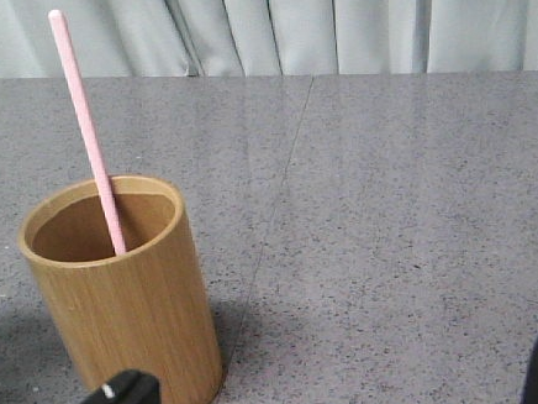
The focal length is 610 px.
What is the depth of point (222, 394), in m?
0.38
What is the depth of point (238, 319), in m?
0.43
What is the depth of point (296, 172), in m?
0.58
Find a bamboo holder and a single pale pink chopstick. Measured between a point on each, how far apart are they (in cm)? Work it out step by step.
Bamboo holder: at (125, 300), depth ≈ 29.7 cm
Single pale pink chopstick: at (90, 135), depth ≈ 32.6 cm
Difference in the image plane ≈ 9.0 cm
Depth difference = 32.6 - 29.7 = 2.9 cm
Distance = √(difference in the image plane² + depth difference²) = √(9.0² + 2.9²) = 9.5 cm
